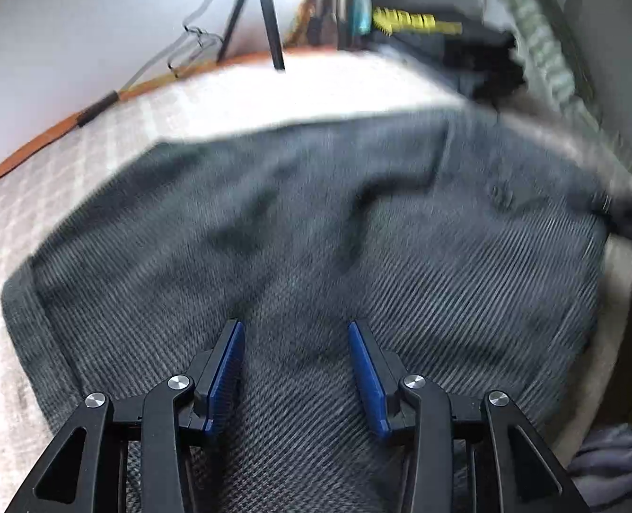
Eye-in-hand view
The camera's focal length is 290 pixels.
### What distance separates the surface at [209, 146] from the camera? Reply in plain English.
Approximately 17.4 cm.

### Give me the range from the camera to the surface at [362, 65]. Reply in plain English.
That's 36.5 cm.

### Of the surface at [132, 120] and the surface at [316, 289], which one is farther from the camera? Reply in plain English.
The surface at [132, 120] is further away.

### what depth is the surface at [405, 149] at
Reply in plain English.
Around 19.6 cm.

### the depth at the surface at [399, 390]? Reply in plain English.
Somewhere near 7.7 cm.

### How far from the surface at [362, 65] is the surface at [316, 289]? Reply in plain English.
Roughly 38.6 cm.

### Tell me how far into the scene the surface at [81, 387] sits, measured from the camera. Reply in plain English.
The camera is 9.4 cm from the surface at [81, 387].

### Find the distance between the surface at [399, 390] and the surface at [132, 120]. Reply in plain English.
About 33.7 cm, straight-line.

